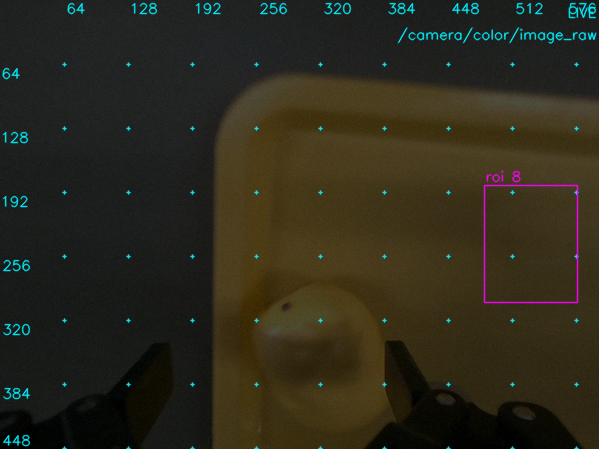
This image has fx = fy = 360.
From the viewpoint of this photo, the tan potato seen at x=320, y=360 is 17.9 centimetres away.
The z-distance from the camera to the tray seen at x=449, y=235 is 20.3 centimetres.
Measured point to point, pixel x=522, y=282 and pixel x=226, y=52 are 20.8 centimetres apart.
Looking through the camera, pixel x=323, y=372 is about 18.1 centimetres away.
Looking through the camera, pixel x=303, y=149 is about 19.4 centimetres away.
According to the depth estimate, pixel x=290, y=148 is 19.3 centimetres from the camera.
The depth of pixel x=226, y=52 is 18.8 centimetres.
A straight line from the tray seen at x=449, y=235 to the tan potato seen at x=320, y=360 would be 9.9 centimetres long.
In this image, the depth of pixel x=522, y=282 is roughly 20.8 centimetres.
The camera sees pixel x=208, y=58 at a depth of 18.9 centimetres.
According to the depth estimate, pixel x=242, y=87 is 19.1 centimetres from the camera.
